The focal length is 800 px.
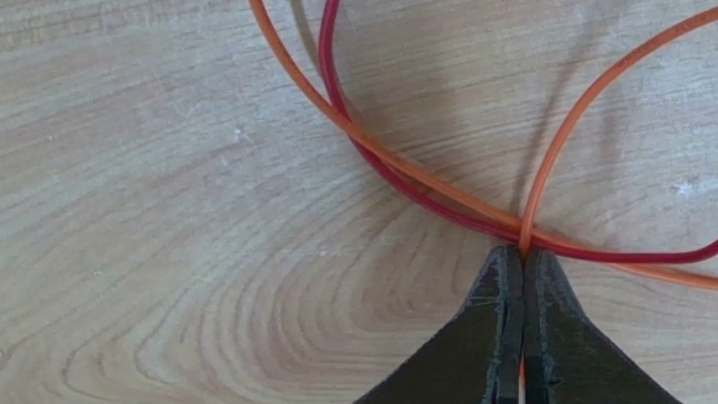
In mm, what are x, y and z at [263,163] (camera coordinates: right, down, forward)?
(-16, -7, 148)

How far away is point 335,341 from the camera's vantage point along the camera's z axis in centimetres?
16.0

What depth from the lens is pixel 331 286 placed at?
15.6 cm

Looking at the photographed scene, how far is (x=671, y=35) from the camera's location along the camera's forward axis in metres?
0.131

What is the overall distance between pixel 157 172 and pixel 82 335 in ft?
0.119

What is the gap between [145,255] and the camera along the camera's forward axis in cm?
15.7

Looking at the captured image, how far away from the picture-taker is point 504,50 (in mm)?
137

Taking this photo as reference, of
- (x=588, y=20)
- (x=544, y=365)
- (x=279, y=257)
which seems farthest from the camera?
(x=279, y=257)

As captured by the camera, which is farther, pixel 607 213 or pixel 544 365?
pixel 607 213

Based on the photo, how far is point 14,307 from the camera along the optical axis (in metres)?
0.162

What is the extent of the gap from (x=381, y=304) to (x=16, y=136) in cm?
6.9

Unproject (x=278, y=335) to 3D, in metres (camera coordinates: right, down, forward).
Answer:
(-0.014, 0.025, 0.160)

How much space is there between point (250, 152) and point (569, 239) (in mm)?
60

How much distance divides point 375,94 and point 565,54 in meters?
0.034

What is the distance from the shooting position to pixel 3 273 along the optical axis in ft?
0.526

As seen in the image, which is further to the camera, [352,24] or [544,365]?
[352,24]

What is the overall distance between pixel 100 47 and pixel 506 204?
74 millimetres

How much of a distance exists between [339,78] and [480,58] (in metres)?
0.025

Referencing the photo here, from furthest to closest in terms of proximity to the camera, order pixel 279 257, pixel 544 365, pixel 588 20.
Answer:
pixel 279 257 > pixel 588 20 > pixel 544 365

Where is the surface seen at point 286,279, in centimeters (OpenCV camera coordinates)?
(-1.3, 1.4, 15.6)

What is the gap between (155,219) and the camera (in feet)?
0.506

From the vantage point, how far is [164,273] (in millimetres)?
158
